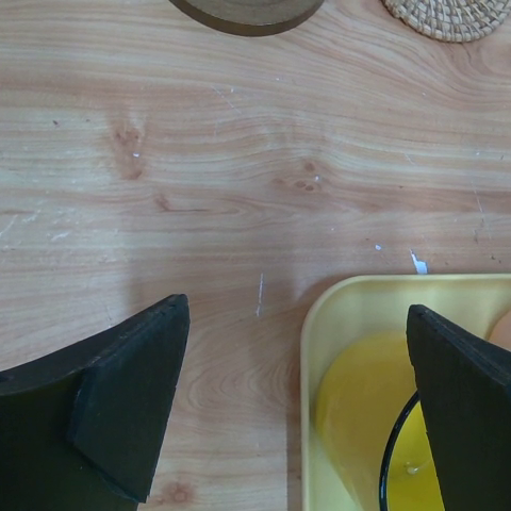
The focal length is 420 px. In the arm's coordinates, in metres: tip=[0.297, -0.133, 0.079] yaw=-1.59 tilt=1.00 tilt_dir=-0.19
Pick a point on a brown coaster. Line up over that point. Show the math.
Brown coaster: pixel (250, 23)
Where the gripper would land: (264, 307)
Offset right in the picture ≈ -0.015 m
Offset up in the picture ≈ 0.144 m
Picture right, in the arm's axes = (cos(yaw), sin(yaw)) = (cos(-1.59), sin(-1.59)) = (-0.019, -1.000)
Picture up, in the arm's axes = (-sin(yaw), cos(yaw)) = (1.000, -0.019)
Move = offset right × picture right + offset up × picture up = -0.015 × (-0.019, -1.000) + 0.144 × (1.000, -0.019) = (0.144, 0.012) m
New position = tip + move = (0.297, -0.133) + (0.144, 0.012) = (0.441, -0.121) m
Distance to move = √(0.144² + 0.012²) = 0.144 m
Already lined up (within 0.02 m)? 0.144 ≥ 0.02, so no
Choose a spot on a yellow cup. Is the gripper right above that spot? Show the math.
Yellow cup: pixel (371, 428)
Where the gripper would land: (264, 307)
Offset right in the picture ≈ 0.028 m
Offset up in the picture ≈ -0.041 m
Picture right, in the arm's axes = (cos(yaw), sin(yaw)) = (cos(-1.59), sin(-1.59)) = (-0.019, -1.000)
Picture up, in the arm's axes = (-sin(yaw), cos(yaw)) = (1.000, -0.019)
Move = offset right × picture right + offset up × picture up = 0.028 × (-0.019, -1.000) + (-0.041) × (1.000, -0.019) = (-0.042, -0.027) m
New position = tip + move = (0.297, -0.133) + (-0.042, -0.027) = (0.255, -0.160) m
Distance to move = √((-0.042)² + (-0.027)²) = 0.050 m
Lined up (within 0.02 m)? 0.050 ≥ 0.02, so no
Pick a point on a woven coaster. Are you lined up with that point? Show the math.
Woven coaster: pixel (444, 20)
Where the gripper would land: (264, 307)
Offset right in the picture ≈ 0.100 m
Offset up in the picture ≈ 0.171 m
Picture right, in the arm's axes = (cos(yaw), sin(yaw)) = (cos(-1.59), sin(-1.59)) = (-0.019, -1.000)
Picture up, in the arm's axes = (-sin(yaw), cos(yaw)) = (1.000, -0.019)
Move = offset right × picture right + offset up × picture up = 0.100 × (-0.019, -1.000) + 0.171 × (1.000, -0.019) = (0.169, -0.103) m
New position = tip + move = (0.297, -0.133) + (0.169, -0.103) = (0.466, -0.236) m
Distance to move = √(0.169² + (-0.103)²) = 0.198 m
Lined up (within 0.02 m)? 0.198 ≥ 0.02, so no
